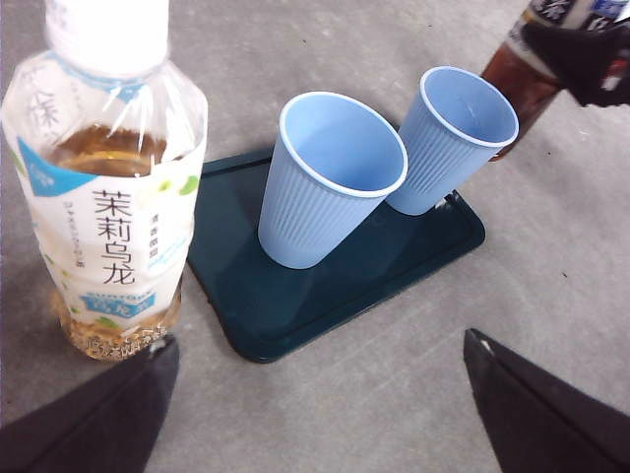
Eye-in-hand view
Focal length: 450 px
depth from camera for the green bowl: There isn't a green bowl in this view.
Where in the image do you see the dark bottle, and how far from the camera (in millimetres)? <512, 79>, 383 mm
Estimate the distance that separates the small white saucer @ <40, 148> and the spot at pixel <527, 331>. No small white saucer in view, so I can't say.
